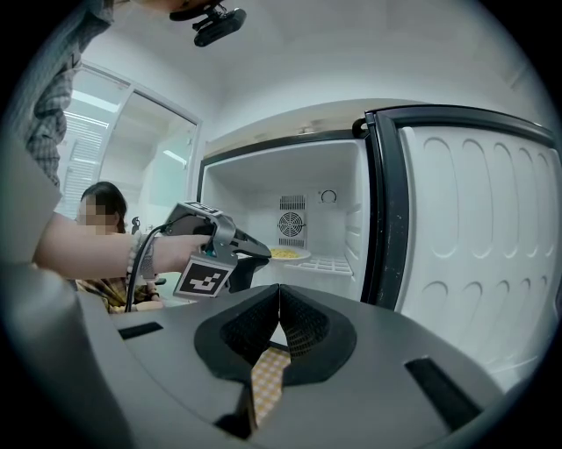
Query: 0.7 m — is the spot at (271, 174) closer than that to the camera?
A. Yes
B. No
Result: A
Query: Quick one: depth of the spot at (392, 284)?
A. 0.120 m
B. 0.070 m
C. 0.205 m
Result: A
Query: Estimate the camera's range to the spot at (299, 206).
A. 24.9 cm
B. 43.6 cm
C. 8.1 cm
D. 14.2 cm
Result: B
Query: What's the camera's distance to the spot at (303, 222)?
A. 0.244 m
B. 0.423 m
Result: B
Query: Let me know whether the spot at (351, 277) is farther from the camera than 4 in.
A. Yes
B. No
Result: A
